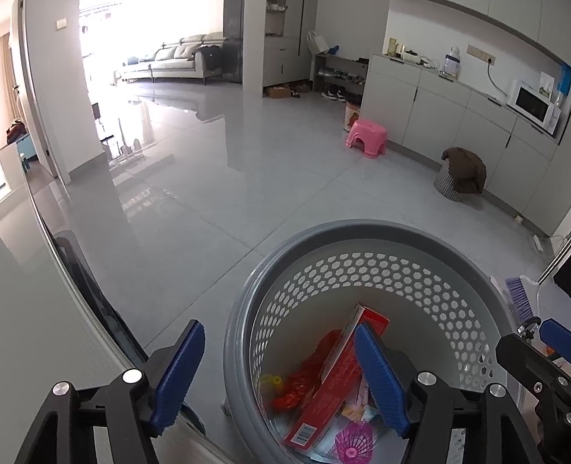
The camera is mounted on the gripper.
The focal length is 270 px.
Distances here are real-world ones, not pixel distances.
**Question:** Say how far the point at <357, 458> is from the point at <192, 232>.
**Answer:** 118.8 cm

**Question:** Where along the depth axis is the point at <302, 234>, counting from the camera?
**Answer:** 22.6 cm

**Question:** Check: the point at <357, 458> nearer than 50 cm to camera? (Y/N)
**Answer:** Y

